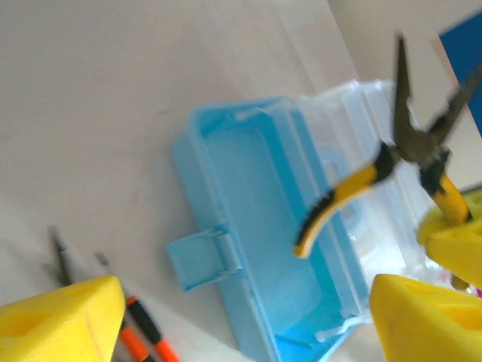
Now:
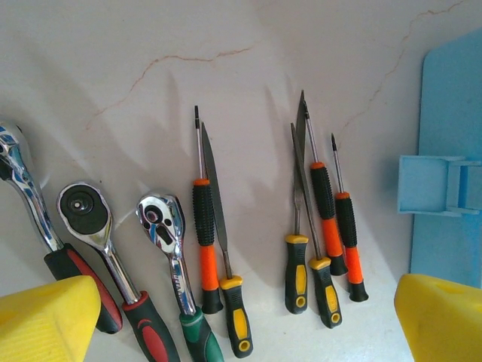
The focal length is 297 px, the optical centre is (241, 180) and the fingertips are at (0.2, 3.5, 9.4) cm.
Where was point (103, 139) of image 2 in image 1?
out of view
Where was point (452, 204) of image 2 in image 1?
[220, 268]
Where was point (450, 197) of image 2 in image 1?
[218, 264]
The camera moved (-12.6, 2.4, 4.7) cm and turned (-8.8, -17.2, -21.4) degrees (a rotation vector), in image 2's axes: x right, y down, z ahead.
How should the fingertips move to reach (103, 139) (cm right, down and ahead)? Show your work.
Same point in image 1: out of view, so can't triangulate
Estimated depth ≈ 18.9 cm
Right of the camera = (x − centre x) × depth ÷ focal length = (103 − 241) × 18.9 ÷ 297 = -8.8 cm
Down from the camera = (y − centre y) × depth ÷ focal length = (139 − 180) × 18.9 ÷ 297 = -2.6 cm
From the fingertips = (right, down, depth) − fingertips = (-8.8, -2.6, 18.9) − (0.2, 3.5, 9.4) = (-9.0, -6.1, 9.5) cm
Would the fingertips close on that exact spot? no
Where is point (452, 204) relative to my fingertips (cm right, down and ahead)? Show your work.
Same point in image 1: (220, 268)
Lens distortion: small
Without the rotation = (220, 268) rotated by (8.8, 17.2, 21.4) degrees = (286, 225)
Disparity in x = 286 − 452 = -166 px
Pixels from centre = 286 − 241 = 45 px
Depth = (focal length × move right − pixels from centre × move ahead) ÷ disparity = (297 × (-12.6) − 45 × 4.7) ÷ (-166) = (-3742.2 − 211.5) ÷ (-166) = -3953.7 ÷ (-166) = 23.8 cm
Right of the camera ≈ 17.1 cm
Down from the camera ≈ 1.9 cm
From the fingertips = (right, down, depth) − fingertips = (17.1, 1.9, 23.8) − (0.2, 3.5, 9.4) = (16.9, -1.6, 14.4) cm
Would the fingertips close on that exact spot? no
